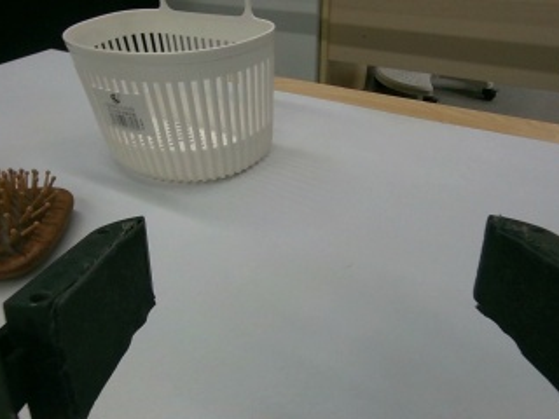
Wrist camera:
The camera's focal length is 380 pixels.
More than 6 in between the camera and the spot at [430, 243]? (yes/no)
Yes
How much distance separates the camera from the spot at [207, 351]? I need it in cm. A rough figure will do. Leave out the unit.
18
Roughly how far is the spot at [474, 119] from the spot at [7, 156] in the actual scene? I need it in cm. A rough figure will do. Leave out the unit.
47
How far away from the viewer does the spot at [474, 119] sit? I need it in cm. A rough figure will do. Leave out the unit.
42
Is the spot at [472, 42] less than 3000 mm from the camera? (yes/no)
Yes
